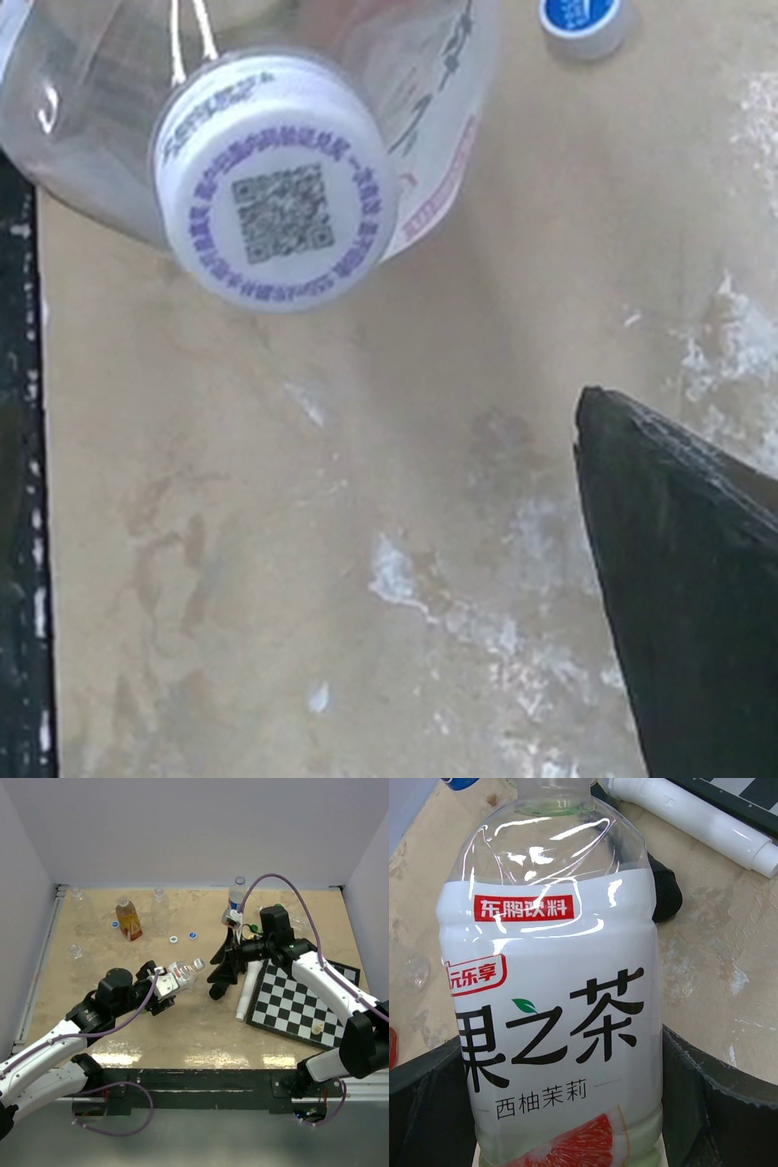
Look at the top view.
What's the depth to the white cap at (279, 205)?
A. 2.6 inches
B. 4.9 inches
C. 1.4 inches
B
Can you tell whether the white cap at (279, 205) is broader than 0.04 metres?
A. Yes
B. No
B
